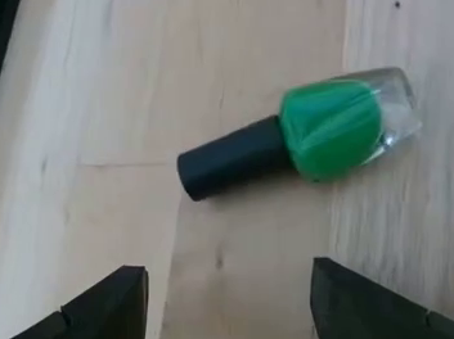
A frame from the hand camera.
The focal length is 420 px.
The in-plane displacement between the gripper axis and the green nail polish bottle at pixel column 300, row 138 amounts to two centimetres to the right and four centimetres up.
